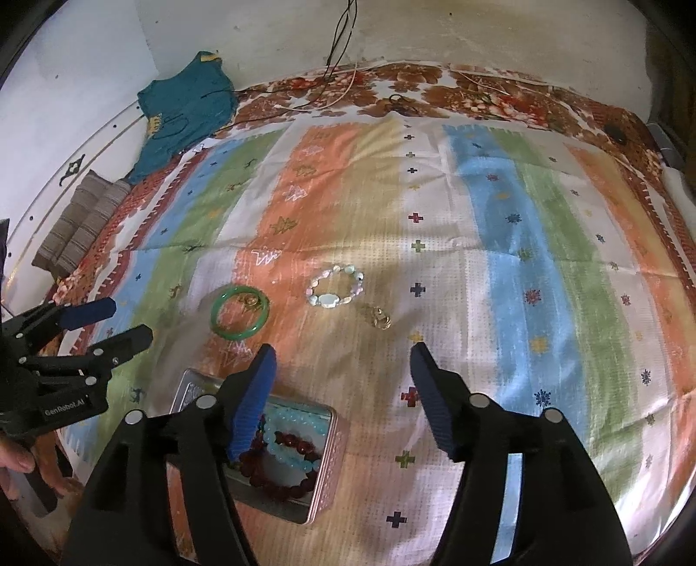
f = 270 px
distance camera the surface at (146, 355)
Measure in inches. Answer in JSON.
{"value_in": 11.0}
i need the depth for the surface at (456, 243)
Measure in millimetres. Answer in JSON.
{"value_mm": 306}
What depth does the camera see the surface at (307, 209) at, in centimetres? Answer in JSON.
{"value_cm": 38.9}
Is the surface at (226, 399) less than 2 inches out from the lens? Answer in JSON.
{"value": false}
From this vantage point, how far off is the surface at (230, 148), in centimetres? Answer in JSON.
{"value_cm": 58.2}
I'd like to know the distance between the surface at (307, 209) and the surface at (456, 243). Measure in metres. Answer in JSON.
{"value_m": 0.220}
